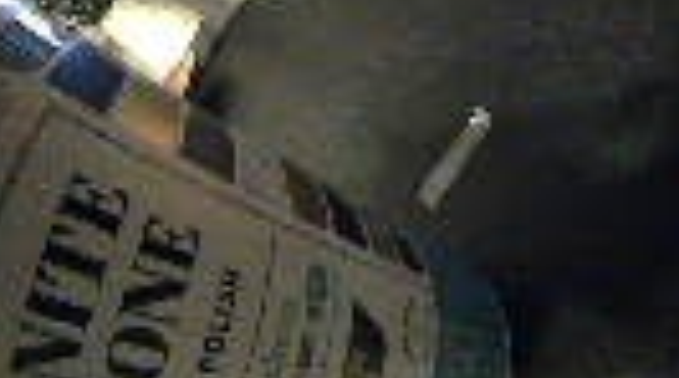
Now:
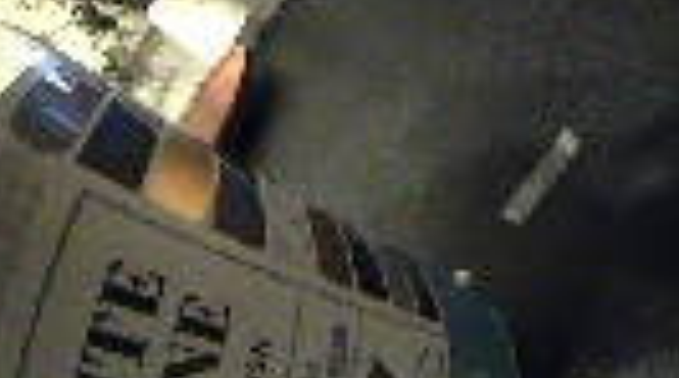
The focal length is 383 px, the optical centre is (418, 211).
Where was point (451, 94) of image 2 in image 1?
[395, 75]
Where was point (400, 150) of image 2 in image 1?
[345, 137]
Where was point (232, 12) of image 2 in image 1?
[184, 21]
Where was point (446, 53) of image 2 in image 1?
[390, 36]
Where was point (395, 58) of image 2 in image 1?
[341, 48]
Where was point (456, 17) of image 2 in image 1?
[400, 1]
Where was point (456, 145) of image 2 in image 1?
[400, 125]
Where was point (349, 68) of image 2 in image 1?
[297, 63]
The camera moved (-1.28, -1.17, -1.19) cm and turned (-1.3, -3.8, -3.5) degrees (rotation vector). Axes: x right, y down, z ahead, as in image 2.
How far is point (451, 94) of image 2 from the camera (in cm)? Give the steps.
Match in image 1: (395, 75)
Lens distortion: small
With the camera's turn undone = (395, 75) rotated by (1.3, 3.8, 3.5) degrees = (429, 65)
Disparity in y = 65 - 94 = -29 px
Pixels from centre = 65 - 211 = -146 px
Depth = (focal length · move down - pixels from centre · move ahead) / disparity = (383 · (-1.17) - (-146) · (-1.19)) / (-29) = (-448.11 - 173.74) / (-29) = -621.85 / (-29) = 21.4 cm
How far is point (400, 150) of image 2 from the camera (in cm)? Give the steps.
Match in image 1: (345, 137)
Lens distortion: small
With the camera's turn undone = (345, 137) rotated by (1.3, 3.8, 3.5) degrees = (376, 125)
Disparity in y = 125 - 150 = -25 px
Pixels from centre = 125 - 211 = -86 px
Depth = (focal length · move down - pixels from centre · move ahead) / disparity = (383 · (-1.17) - (-86) · (-1.19)) / (-25) = (-448.11 - 102.34) / (-25) = -550.45 / (-25) = 22.0 cm
